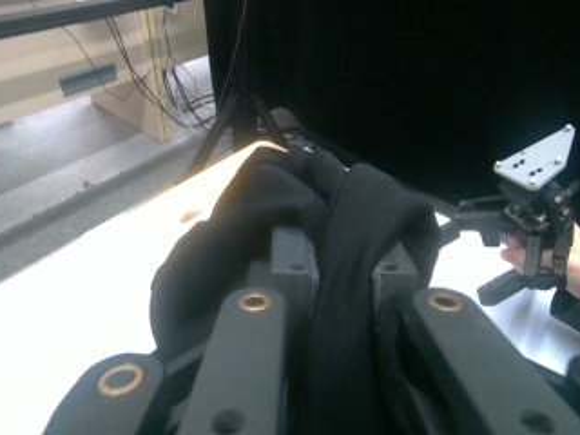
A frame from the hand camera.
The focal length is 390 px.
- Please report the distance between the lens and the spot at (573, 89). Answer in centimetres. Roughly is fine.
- Around 98 cm.
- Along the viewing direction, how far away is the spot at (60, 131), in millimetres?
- 1835 mm or so.
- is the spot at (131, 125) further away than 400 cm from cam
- No
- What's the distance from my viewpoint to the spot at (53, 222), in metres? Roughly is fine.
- The spot at (53, 222) sits about 1.40 m away.
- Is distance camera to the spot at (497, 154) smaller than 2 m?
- Yes
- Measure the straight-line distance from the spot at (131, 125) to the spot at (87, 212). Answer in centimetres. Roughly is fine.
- About 63 cm.
